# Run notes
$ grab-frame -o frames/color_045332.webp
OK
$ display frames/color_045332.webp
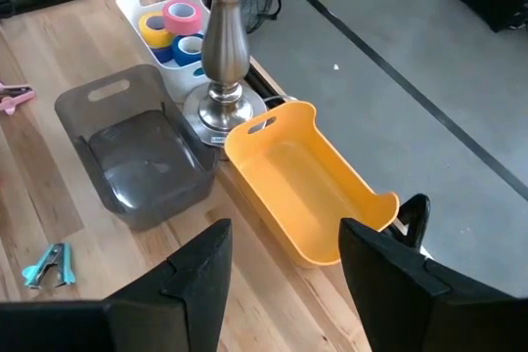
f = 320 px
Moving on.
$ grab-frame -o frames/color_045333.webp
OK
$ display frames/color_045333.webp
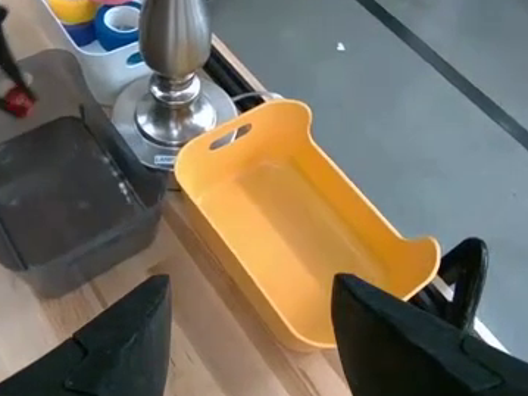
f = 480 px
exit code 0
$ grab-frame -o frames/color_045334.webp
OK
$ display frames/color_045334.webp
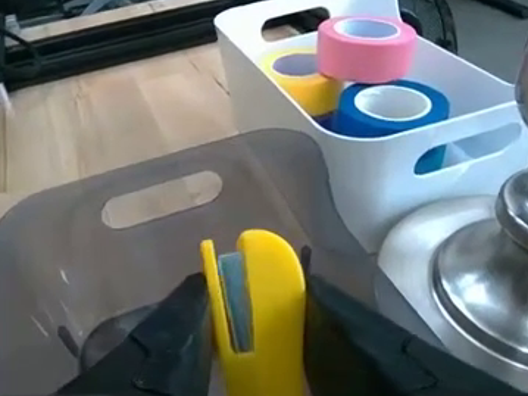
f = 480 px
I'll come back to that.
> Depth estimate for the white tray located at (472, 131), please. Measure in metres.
0.213 meters
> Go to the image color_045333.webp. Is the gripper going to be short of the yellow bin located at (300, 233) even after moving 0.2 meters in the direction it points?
Yes
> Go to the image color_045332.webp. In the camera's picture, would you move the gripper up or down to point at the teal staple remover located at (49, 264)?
Down
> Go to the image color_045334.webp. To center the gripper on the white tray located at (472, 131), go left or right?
Right
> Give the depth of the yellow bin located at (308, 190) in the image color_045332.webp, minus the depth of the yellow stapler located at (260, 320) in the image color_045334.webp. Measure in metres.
0.357 meters
